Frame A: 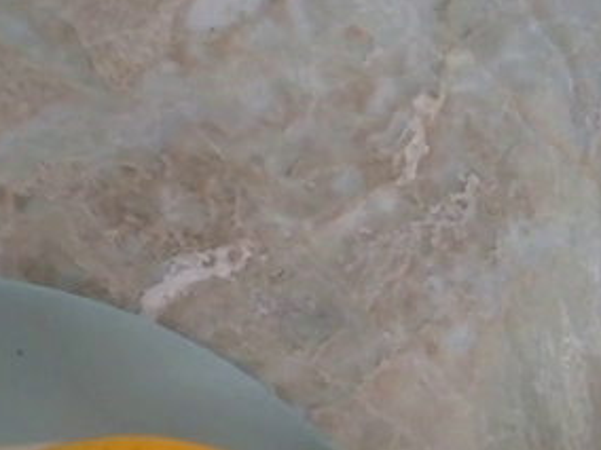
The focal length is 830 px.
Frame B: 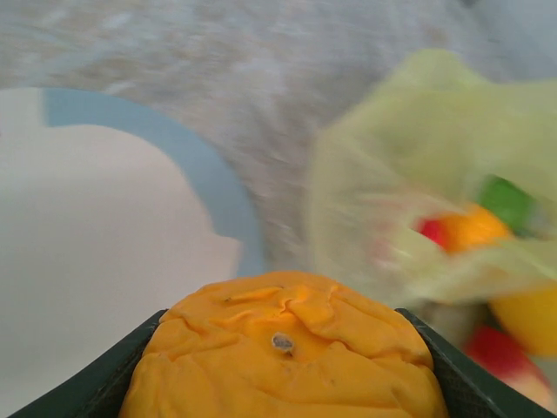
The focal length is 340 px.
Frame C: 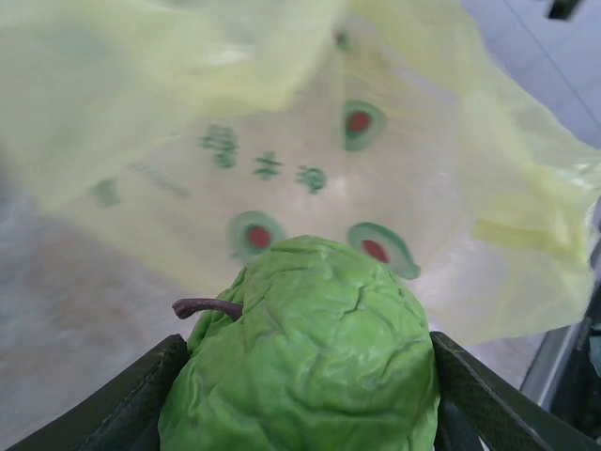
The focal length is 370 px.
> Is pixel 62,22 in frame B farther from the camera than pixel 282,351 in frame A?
yep
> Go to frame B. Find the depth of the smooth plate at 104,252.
21.4 centimetres
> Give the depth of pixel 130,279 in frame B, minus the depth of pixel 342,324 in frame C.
13.7 centimetres
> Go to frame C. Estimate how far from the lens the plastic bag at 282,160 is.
26.6 centimetres
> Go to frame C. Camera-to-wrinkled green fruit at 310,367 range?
6.9 centimetres
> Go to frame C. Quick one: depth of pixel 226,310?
8.9 centimetres
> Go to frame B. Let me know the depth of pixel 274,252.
26.0 centimetres
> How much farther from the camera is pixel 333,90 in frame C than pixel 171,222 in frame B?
6.4 centimetres
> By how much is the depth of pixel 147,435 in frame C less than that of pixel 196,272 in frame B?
15.1 centimetres
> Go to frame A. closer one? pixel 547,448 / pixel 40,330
pixel 40,330
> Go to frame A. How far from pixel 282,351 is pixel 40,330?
6.2 centimetres
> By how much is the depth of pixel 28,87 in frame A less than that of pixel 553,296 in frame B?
5.8 centimetres
